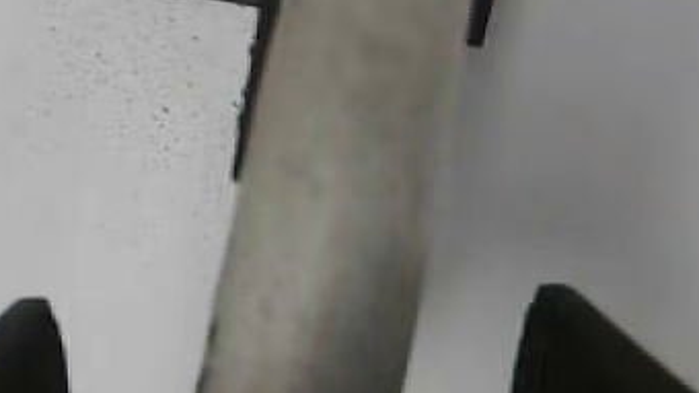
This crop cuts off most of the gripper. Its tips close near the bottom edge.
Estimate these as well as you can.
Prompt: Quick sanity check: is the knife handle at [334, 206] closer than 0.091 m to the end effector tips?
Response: yes

